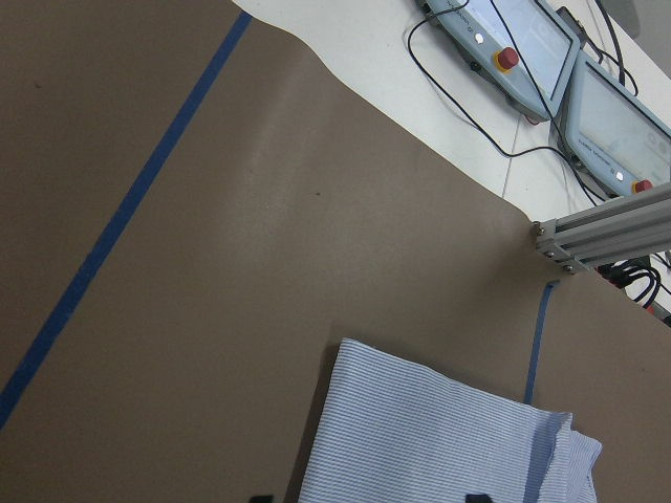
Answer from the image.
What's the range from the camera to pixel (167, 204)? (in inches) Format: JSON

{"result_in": 13.4}

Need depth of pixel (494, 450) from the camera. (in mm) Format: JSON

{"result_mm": 438}

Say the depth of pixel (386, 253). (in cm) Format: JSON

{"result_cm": 43.0}

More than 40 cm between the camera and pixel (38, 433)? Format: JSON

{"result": false}

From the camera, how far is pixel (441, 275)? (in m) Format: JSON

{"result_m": 0.458}

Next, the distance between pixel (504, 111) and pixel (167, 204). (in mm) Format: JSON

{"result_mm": 577}

